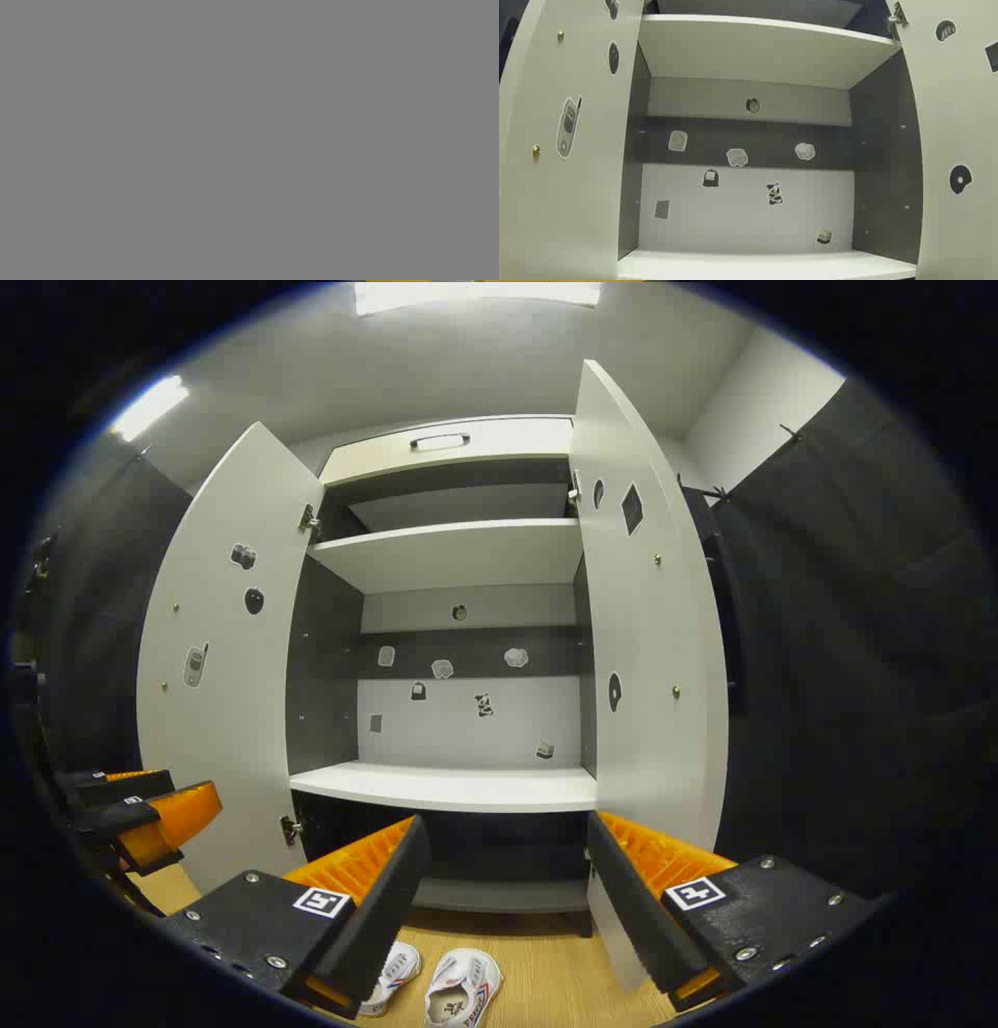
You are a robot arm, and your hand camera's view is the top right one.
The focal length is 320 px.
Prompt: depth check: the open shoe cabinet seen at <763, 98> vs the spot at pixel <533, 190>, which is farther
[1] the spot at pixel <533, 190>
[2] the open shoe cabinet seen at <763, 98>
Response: [2]

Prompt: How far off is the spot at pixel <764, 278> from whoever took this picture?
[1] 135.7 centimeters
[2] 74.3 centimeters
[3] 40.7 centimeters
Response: [3]

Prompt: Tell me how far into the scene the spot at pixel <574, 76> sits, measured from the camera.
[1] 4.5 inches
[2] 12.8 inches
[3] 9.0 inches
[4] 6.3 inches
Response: [3]

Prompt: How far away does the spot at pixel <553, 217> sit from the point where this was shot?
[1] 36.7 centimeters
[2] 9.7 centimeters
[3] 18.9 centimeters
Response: [3]

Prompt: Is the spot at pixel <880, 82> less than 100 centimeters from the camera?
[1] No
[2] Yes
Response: [2]

